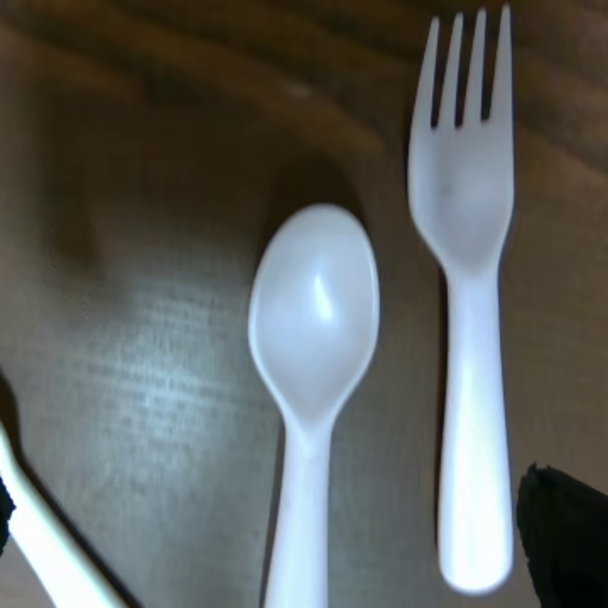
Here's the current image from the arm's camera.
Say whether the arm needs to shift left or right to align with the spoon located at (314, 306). right
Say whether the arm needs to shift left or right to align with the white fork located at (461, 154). right
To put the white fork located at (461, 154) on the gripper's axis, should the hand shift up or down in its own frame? up
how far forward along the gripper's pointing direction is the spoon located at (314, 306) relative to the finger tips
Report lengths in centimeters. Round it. about 5cm
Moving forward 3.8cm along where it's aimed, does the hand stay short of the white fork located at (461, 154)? yes
